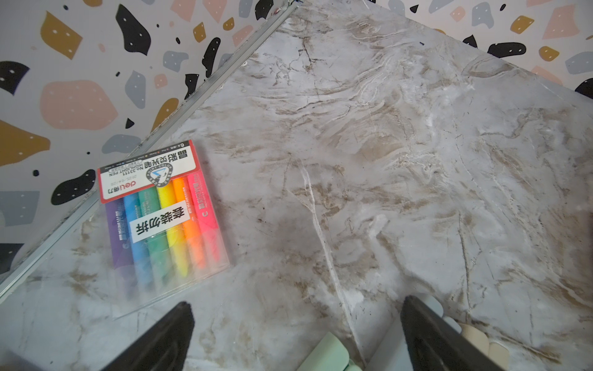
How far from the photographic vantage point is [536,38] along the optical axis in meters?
0.306

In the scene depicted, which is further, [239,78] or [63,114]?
[239,78]

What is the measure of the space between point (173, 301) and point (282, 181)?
5.75 inches

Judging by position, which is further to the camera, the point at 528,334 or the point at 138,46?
the point at 138,46

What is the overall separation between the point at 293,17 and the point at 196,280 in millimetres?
382

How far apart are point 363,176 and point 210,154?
0.177 metres

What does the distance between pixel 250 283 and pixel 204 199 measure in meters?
0.087

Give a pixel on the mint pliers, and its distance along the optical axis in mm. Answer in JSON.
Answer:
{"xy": [324, 353], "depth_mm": 154}

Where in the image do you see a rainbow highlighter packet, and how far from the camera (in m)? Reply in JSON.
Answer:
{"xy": [160, 218], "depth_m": 0.194}

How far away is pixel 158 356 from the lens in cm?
7.2

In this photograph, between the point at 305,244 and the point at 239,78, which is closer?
the point at 305,244

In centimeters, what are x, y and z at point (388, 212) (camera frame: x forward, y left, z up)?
(22.4, -10.3, -1.9)

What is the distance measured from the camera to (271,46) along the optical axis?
31.0 cm

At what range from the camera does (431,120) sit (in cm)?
27.5

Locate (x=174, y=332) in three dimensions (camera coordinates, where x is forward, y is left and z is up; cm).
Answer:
(8.1, 4.6, -5.0)

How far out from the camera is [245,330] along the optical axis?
0.584 feet

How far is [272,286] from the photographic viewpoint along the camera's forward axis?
19.2cm

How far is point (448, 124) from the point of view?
0.275 meters

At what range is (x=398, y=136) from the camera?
0.262 metres
